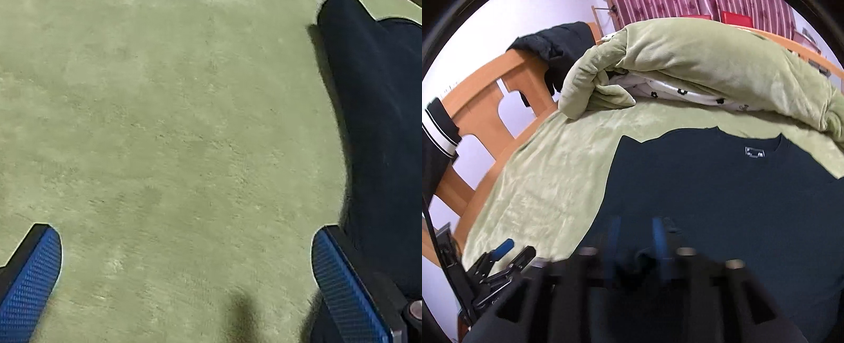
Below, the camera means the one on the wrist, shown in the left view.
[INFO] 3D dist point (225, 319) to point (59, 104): 142 mm
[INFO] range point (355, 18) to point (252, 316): 239 mm
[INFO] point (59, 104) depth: 206 mm
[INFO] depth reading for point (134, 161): 195 mm
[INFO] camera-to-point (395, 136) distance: 233 mm
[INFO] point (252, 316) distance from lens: 158 mm
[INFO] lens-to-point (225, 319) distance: 155 mm
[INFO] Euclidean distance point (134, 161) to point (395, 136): 161 mm
